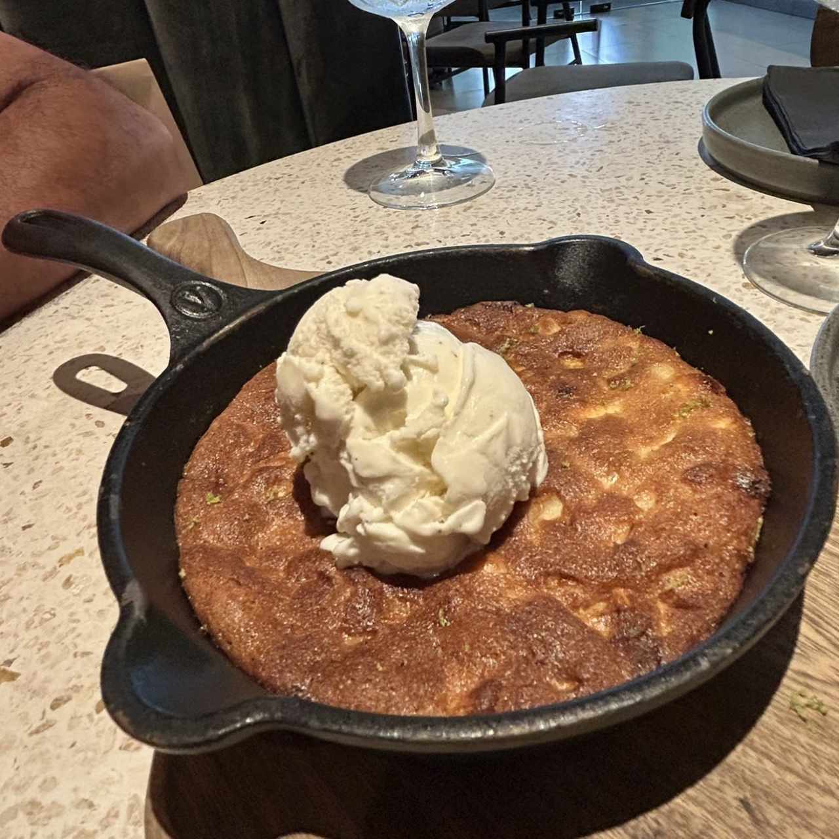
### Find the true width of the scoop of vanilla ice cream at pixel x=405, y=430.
About 56 millimetres.

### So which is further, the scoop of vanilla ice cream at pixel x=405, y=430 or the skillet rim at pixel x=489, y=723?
The scoop of vanilla ice cream.

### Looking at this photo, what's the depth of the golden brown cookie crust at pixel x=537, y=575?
About 248 millimetres.

